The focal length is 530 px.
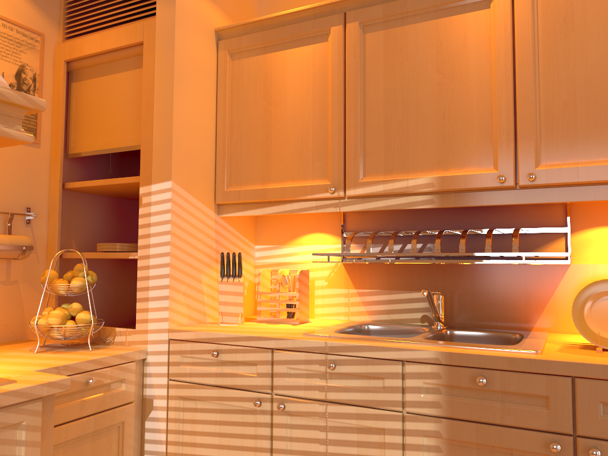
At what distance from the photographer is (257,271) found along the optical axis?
8.23ft

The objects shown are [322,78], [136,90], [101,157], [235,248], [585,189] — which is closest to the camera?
[585,189]

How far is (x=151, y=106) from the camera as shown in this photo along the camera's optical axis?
2.08 meters

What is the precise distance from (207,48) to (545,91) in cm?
134

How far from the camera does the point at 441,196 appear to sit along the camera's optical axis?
6.02 feet

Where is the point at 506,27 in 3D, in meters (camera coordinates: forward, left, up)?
(1.74, -0.67, 0.66)

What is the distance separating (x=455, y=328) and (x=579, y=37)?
106 centimetres

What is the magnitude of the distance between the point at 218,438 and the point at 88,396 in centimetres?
47

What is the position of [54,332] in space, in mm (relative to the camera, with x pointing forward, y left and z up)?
(1930, 915, -382)

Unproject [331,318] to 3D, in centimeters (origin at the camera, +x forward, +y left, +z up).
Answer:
(232, -12, -40)

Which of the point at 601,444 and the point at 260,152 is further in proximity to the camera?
the point at 260,152

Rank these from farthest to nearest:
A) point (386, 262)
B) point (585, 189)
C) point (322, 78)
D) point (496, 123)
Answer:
point (322, 78)
point (386, 262)
point (496, 123)
point (585, 189)

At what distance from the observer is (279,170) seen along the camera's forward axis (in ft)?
6.94

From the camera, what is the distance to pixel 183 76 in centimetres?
208

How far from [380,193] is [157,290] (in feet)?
3.01

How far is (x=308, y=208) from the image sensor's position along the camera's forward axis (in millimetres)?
2071

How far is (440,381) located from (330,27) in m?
1.36

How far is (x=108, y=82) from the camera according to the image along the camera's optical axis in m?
2.29

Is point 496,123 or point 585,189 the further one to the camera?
point 496,123

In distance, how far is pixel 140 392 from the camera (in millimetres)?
2001

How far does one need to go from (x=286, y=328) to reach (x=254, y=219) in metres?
0.68

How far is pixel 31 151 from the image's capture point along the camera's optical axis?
226 centimetres

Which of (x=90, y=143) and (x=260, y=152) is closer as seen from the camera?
(x=260, y=152)
